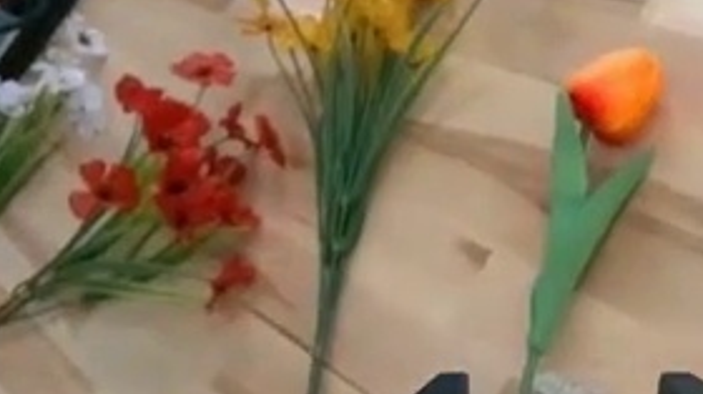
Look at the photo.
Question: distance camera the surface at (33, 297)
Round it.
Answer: 23 in

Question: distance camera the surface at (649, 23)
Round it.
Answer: 15 in

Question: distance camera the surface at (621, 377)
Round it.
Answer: 12 in

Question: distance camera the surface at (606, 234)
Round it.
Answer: 13 in

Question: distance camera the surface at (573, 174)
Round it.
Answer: 13 in

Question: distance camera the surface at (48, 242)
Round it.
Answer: 24 in

